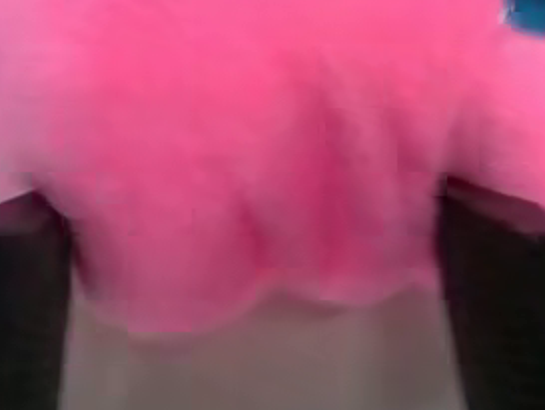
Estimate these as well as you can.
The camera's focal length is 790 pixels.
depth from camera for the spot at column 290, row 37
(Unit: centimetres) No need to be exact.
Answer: 9
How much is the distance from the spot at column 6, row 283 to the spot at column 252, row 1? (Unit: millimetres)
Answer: 39
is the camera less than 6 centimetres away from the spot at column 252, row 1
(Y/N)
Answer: N
